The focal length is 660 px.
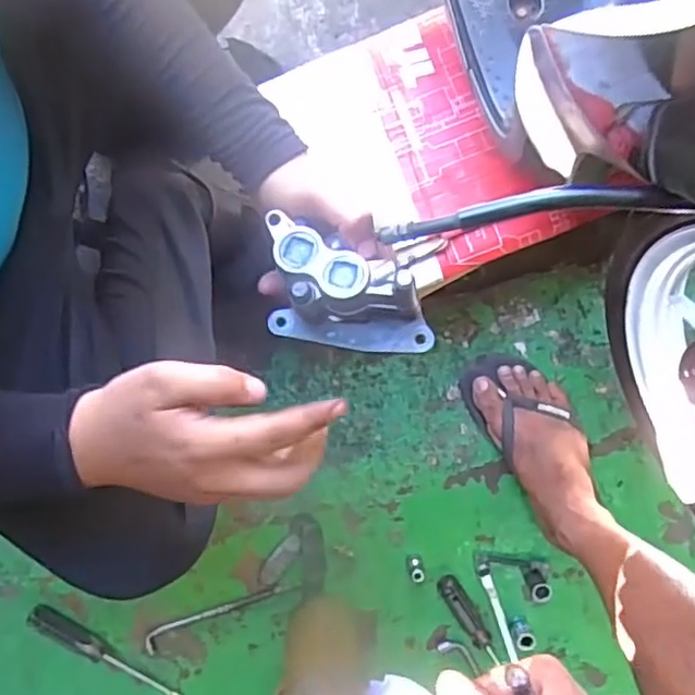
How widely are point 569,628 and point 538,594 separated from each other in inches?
4.45

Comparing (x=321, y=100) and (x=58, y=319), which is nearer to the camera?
(x=58, y=319)

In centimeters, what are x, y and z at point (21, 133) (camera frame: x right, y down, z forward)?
(-25.6, -16.8, 52.1)

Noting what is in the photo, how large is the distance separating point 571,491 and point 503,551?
0.559 ft

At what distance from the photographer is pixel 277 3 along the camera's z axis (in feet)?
2.986

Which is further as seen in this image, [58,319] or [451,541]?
[451,541]

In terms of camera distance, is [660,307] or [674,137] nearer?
[674,137]

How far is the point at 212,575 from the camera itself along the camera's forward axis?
0.868 m

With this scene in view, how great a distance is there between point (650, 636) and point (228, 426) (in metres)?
0.425

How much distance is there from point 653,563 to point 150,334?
52.9 centimetres

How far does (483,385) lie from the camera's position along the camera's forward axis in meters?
0.826

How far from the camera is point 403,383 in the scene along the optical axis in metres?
0.867

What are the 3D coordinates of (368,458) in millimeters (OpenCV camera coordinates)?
(27, 141, 848)

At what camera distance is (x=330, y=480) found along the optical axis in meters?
0.856

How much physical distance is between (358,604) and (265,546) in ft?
0.473

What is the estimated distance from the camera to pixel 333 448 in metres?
0.858

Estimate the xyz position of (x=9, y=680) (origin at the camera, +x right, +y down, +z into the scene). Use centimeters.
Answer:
(-45.9, 45.2, 90.0)

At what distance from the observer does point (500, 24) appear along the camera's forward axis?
2.019 feet

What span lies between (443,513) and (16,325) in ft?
1.817

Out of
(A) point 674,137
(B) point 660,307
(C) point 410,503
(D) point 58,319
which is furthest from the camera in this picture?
(C) point 410,503

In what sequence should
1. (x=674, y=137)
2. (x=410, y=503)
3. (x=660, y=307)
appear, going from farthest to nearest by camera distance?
(x=410, y=503) → (x=660, y=307) → (x=674, y=137)

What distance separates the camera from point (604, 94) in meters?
0.434

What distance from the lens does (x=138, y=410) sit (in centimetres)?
39.0
